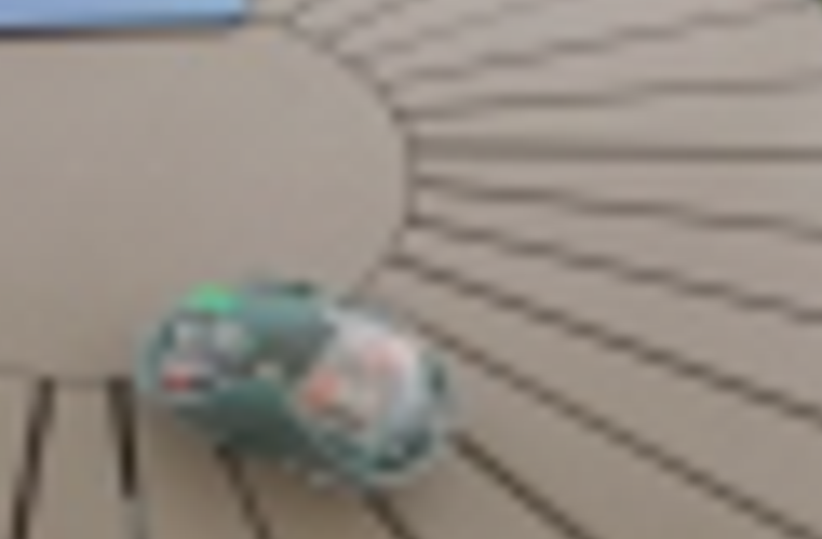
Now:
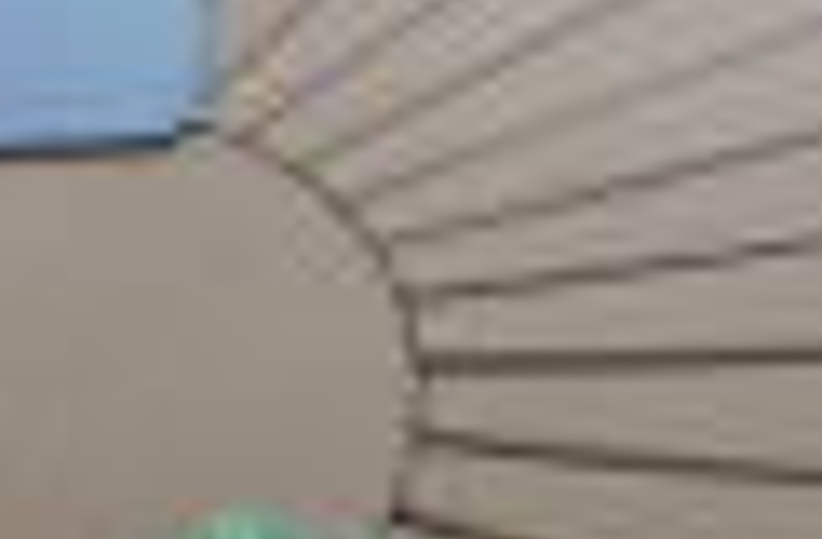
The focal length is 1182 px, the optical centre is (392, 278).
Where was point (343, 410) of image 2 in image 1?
[374, 173]
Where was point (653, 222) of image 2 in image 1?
[553, 78]
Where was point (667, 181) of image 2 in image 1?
[561, 55]
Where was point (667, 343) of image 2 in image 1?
[564, 143]
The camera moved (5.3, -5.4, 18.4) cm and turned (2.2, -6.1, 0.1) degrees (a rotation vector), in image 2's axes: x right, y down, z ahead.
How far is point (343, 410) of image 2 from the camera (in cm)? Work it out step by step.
Same point in image 1: (374, 173)
Lens distortion: small
Corrected for the turn = (374, 173) rotated by (-2.2, 6.1, -0.1) degrees = (500, 218)
Shift in y = 218 - 410 = -192 px
Pixels from centre = 218 - 278 = -60 px
Depth = (focal length * move down - pixels from centre * move ahead) / shift = (1182 * (-5.4) - (-60) * 18.4) / (-192) = (-6382.8 - (-1104)) / (-192) = -5278.8 / (-192) = 27.5 cm
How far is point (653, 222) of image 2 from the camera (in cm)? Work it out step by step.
Same point in image 1: (553, 78)
Lens distortion: small
Corrected for the turn = (553, 78) rotated by (-2.2, 6.1, -0.1) degrees = (682, 120)
Shift in y = 120 - 222 = -102 px
Pixels from centre = 120 - 278 = -158 px
Depth = (focal length * move down - pixels from centre * move ahead) / shift = (1182 * (-5.4) - (-158) * 18.4) / (-102) = (-6382.8 - (-2907.2)) / (-102) = -3475.6 / (-102) = 34.1 cm
